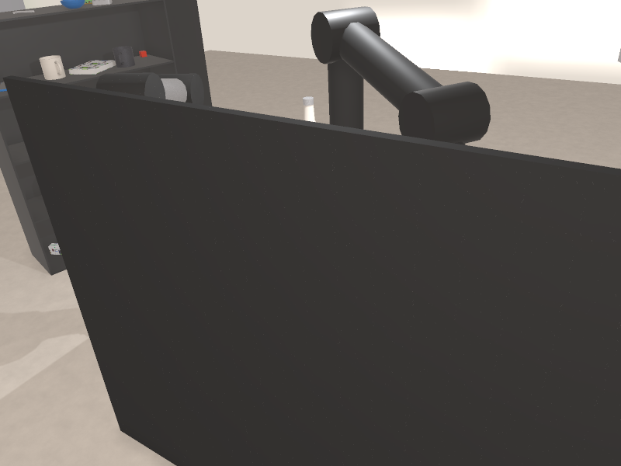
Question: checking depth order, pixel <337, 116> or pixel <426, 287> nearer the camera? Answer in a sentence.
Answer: That's pixel <426, 287>.

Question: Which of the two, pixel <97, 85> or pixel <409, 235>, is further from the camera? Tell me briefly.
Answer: Pixel <97, 85>, I'd say.

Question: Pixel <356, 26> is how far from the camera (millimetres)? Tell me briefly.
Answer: Depth: 1096 mm.

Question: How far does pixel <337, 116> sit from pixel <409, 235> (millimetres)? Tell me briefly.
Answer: Roughly 535 mm.

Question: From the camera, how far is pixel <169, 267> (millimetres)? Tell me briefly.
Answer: Looks like 1137 mm.

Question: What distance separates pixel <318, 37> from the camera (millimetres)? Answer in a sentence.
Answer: Its depth is about 1148 mm.

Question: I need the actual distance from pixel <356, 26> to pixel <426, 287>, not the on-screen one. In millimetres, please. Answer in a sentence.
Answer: I get 601 mm.

